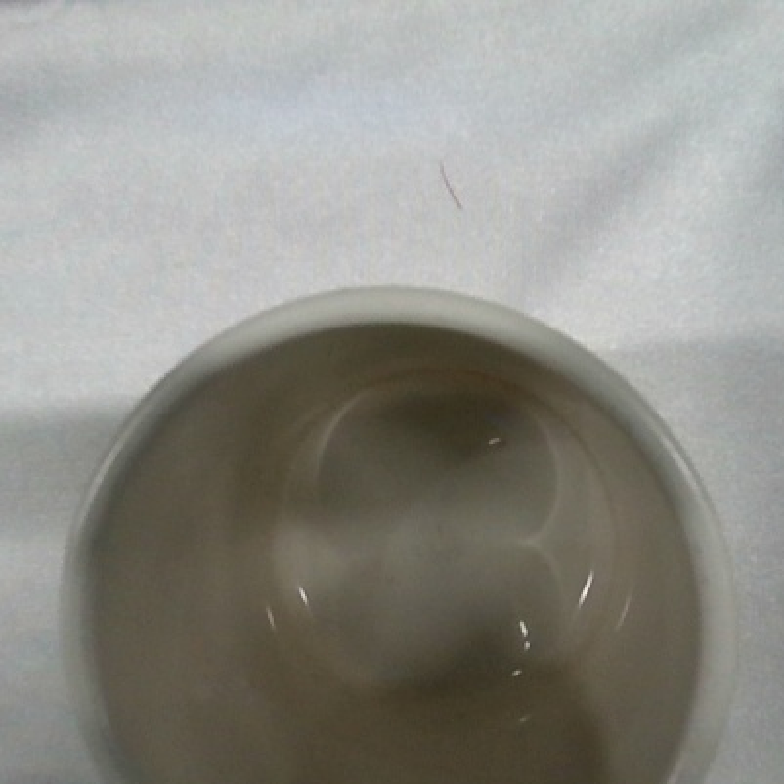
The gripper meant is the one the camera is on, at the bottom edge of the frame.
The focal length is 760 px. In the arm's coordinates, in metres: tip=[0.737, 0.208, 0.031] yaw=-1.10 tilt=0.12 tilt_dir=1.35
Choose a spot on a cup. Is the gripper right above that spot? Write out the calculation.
Cup: pixel (399, 636)
Going straight down, the gripper lands at: (408, 747)
Offset right in the image ≈ -0.004 m
Offset up in the image ≈ 0.019 m
Image right, in the arm's axes = (cos(yaw), sin(yaw)) = (cos(-1.10), sin(-1.10)) = (0.454, -0.891)
Image up, in the arm's axes = (-sin(yaw), cos(yaw)) = (0.891, 0.454)
Move = offset right × image right + offset up × image up = -0.004 × (0.454, -0.891) + 0.019 × (0.891, 0.454) = (0.015, 0.012) m
Target = tip + move = (0.737, 0.208) + (0.015, 0.012) = (0.752, 0.220) m
Distance to move = √(0.015² + 0.012²) = 0.019 m
Lined up (within 0.02 m)? 0.019 < 0.02, so yes
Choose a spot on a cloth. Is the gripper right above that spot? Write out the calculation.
Cloth: pixel (73, 186)
Going straight down, the gripper lands at: (408, 747)
Offset right in the image ≈ -0.087 m
Offset up in the image ≈ 0.132 m
Image right, in the arm's axes = (cos(yaw), sin(yaw)) = (cos(-1.10), sin(-1.10)) = (0.454, -0.891)
Image up, in the arm's axes = (-sin(yaw), cos(yaw)) = (0.891, 0.454)
Move = offset right × image right + offset up × image up = -0.087 × (0.454, -0.891) + 0.132 × (0.891, 0.454) = (0.078, 0.137) m
Target = tip + move = (0.737, 0.208) + (0.078, 0.137) = (0.815, 0.345) m
Distance to move = √(0.078² + 0.137²) = 0.158 m
Lined up (within 0.02 m)? 0.158 ≥ 0.02, so no
